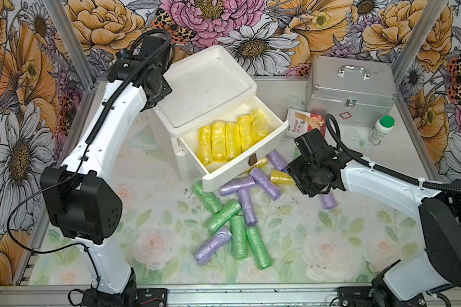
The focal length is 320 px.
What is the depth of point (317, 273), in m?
0.804
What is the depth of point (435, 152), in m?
1.050
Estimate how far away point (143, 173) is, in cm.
98.5
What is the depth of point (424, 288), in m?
0.563
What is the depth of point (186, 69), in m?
0.907
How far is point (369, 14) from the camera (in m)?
1.070
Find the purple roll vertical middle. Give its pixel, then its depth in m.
(244, 196), 0.907 m
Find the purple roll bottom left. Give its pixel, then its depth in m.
(224, 235), 0.833 m
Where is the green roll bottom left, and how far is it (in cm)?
(239, 241), 82.5 cm
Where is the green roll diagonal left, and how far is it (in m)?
(231, 209), 0.880 m
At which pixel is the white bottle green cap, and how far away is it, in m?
(384, 125), 0.984 m
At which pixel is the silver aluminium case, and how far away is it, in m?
(365, 90), 1.003 m
